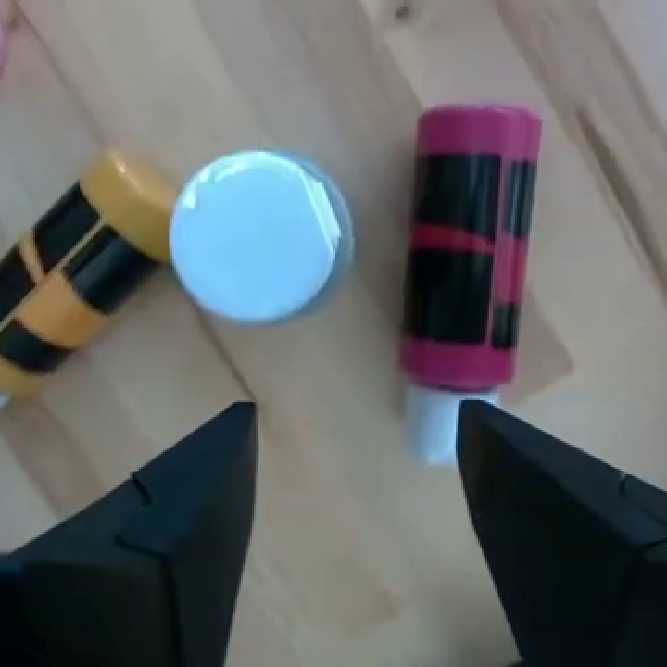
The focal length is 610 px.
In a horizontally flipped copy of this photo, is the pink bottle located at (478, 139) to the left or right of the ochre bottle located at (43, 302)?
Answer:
left
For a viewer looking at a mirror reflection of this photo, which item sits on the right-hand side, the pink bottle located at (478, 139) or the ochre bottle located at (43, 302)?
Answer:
the ochre bottle
